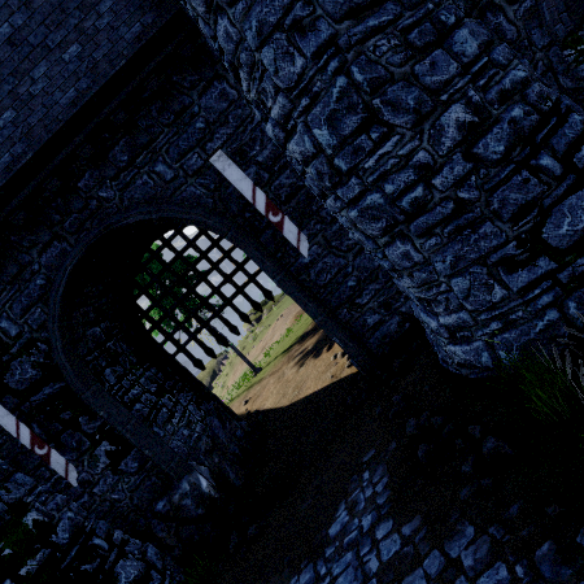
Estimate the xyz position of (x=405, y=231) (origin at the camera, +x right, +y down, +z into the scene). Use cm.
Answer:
(165, -88, 584)

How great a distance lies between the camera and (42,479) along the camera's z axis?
1036 centimetres

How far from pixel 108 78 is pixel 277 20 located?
4.78m

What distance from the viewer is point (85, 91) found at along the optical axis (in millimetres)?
8425

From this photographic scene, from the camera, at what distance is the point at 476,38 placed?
511 centimetres

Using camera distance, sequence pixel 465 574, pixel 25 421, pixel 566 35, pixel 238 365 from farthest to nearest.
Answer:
pixel 238 365 → pixel 25 421 → pixel 566 35 → pixel 465 574

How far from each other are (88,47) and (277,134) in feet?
16.4

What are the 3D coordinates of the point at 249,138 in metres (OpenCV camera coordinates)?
(-0.92, -3.47, 9.13)

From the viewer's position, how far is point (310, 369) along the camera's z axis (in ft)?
47.7

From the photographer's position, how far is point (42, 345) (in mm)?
9816

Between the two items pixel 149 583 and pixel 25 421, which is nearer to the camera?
pixel 149 583

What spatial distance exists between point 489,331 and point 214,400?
33.9 ft

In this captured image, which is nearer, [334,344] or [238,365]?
[334,344]

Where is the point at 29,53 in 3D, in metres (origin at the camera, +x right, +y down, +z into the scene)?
(-5.25, -4.81, 8.28)

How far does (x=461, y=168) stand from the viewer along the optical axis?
16.5 feet

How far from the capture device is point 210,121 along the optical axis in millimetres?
9044

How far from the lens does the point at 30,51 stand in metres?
8.27

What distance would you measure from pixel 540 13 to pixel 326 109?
12.5ft

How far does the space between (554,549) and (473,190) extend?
12.8ft

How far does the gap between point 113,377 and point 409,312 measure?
25.2 feet

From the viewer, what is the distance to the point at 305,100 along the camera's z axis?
5460mm

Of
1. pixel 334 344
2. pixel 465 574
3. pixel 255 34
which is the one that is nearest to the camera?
pixel 465 574

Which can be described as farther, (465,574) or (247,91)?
(247,91)
